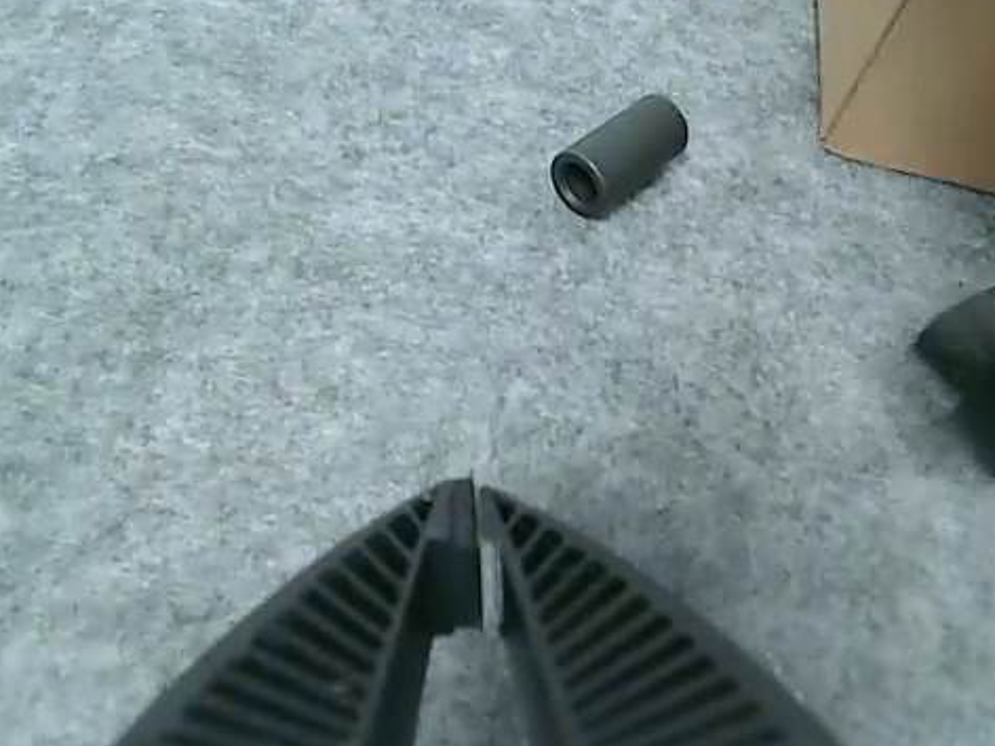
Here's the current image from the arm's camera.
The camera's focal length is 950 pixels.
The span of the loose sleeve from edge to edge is 0.6 inches.
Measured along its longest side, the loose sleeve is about 1.2 inches.
